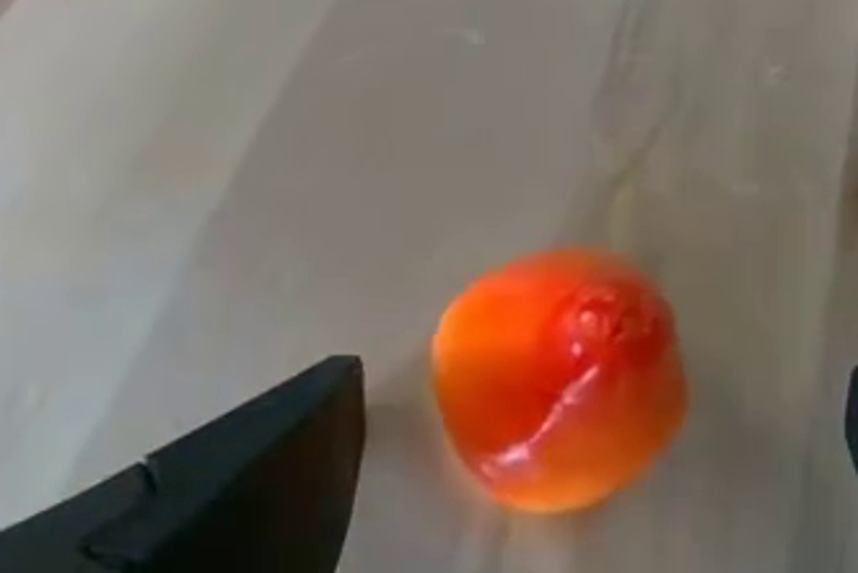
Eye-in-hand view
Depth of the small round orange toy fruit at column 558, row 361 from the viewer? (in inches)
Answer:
3.8
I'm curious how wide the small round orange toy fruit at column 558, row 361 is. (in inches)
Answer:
1.1
